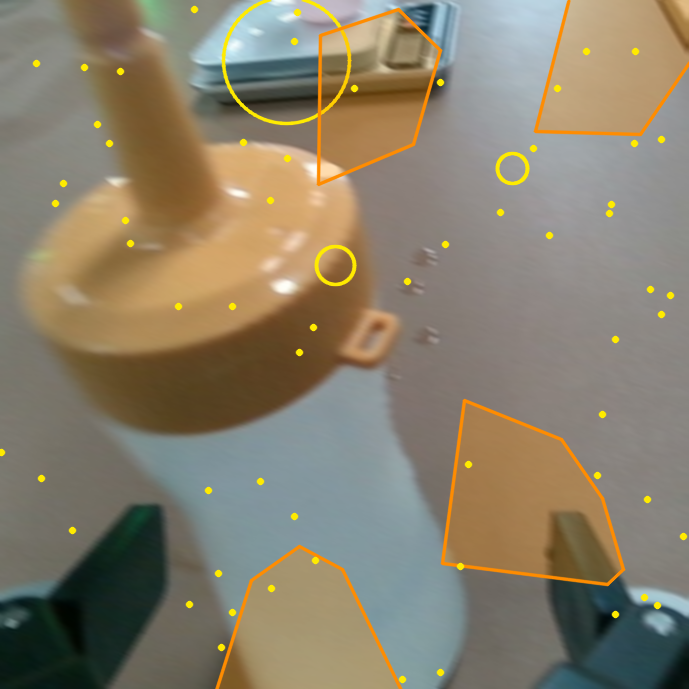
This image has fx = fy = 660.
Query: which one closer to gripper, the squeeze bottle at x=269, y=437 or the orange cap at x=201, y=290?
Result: the squeeze bottle
